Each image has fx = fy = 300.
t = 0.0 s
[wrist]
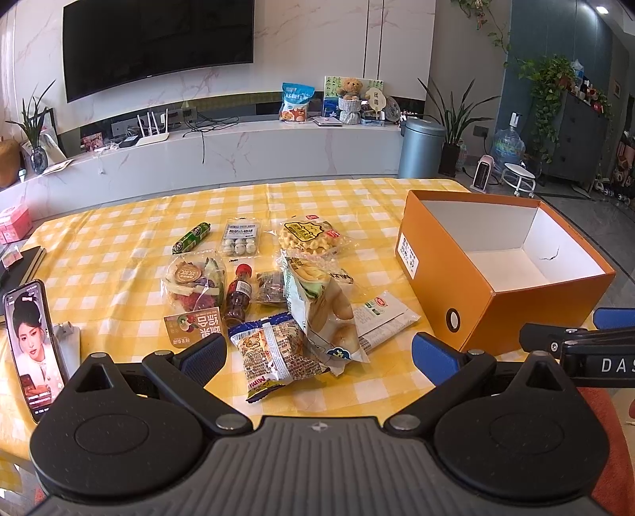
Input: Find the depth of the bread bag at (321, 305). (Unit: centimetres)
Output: 28.0 cm.
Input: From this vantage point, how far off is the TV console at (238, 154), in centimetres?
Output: 149.9 cm.
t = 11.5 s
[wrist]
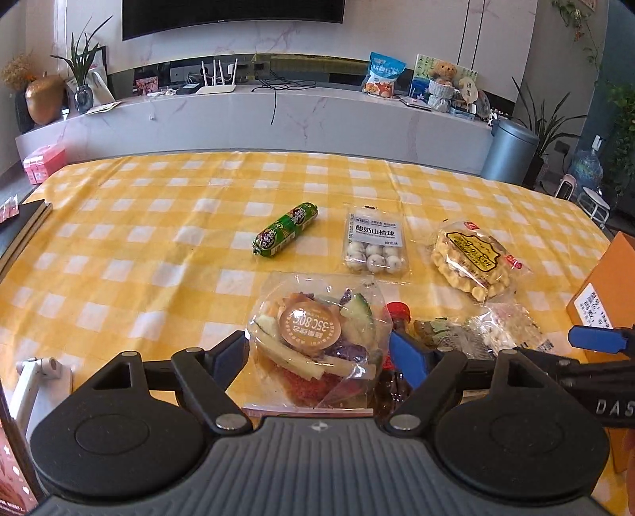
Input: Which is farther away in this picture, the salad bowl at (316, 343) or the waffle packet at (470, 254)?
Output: The waffle packet.
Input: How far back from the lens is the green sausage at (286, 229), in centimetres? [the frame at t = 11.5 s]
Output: 26.8 cm.
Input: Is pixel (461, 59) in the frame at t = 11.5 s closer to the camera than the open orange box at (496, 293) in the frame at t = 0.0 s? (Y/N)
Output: N.
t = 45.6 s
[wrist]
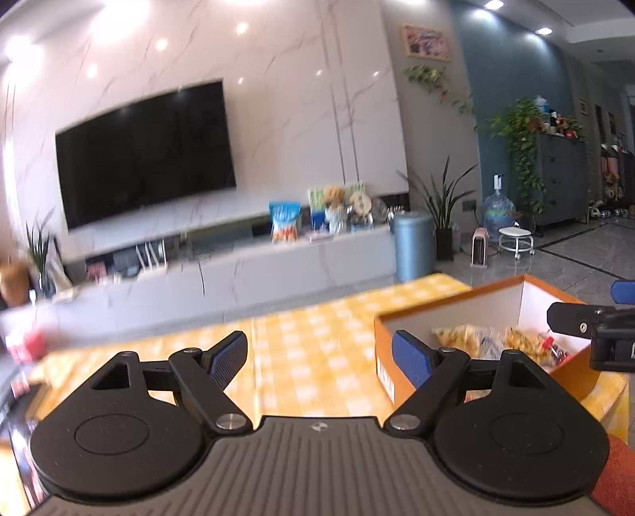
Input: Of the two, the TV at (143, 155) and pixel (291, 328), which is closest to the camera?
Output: Pixel (291, 328).
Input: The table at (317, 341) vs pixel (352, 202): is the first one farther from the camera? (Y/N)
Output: N.
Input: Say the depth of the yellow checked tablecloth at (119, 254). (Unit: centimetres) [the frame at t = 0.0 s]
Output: 42.9 cm.
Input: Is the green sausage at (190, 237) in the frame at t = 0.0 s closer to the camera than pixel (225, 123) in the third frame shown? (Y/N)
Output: Y.
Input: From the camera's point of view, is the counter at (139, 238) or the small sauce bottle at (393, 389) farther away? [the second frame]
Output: The counter.
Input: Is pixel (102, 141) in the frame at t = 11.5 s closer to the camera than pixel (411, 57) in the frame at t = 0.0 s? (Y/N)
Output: Y.
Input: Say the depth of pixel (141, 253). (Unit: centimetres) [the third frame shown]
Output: 164.2 cm.
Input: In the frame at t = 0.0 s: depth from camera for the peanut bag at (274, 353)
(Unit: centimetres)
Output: 27.6 cm.
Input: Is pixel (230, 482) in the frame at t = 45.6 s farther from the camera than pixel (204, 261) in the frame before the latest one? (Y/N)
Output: N.
